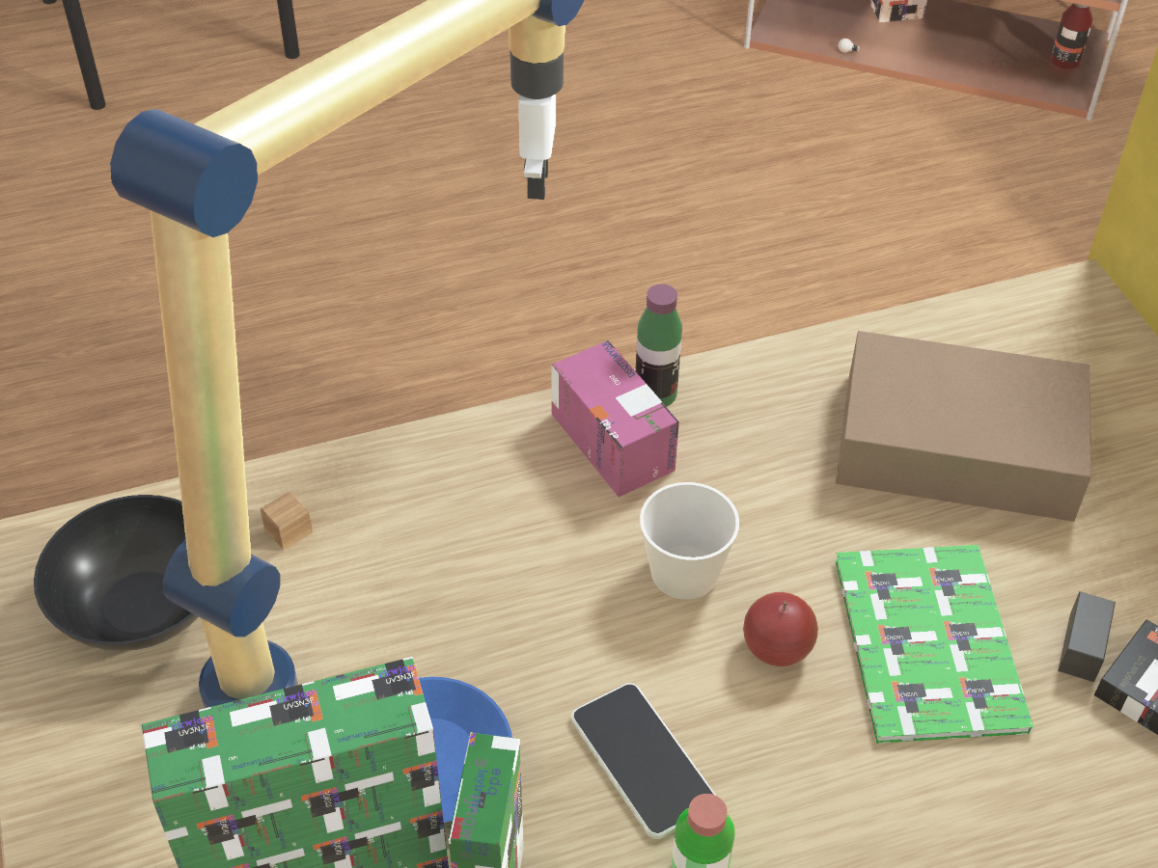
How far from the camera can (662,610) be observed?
1496 millimetres

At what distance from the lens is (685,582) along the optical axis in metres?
1.473

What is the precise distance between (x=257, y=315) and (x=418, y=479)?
1.119 metres

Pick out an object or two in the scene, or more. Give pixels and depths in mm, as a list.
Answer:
- box (488, 805): 1164 mm

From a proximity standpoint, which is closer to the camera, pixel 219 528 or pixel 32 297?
pixel 219 528

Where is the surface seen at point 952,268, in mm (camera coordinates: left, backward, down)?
(-633, -2719, -280)

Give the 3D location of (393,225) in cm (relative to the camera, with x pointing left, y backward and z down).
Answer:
(32.1, -277.9, -36.2)

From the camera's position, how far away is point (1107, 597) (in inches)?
59.45

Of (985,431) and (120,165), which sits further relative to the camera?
(985,431)

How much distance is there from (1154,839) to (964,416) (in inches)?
17.11

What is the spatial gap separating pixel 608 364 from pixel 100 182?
1569 mm

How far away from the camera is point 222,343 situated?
112.0cm

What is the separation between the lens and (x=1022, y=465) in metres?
1.527

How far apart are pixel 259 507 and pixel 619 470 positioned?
0.354m

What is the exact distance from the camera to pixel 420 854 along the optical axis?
1.212 metres

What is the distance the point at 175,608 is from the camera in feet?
4.879

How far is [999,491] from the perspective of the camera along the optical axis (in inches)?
61.36

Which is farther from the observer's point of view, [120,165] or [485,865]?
[485,865]
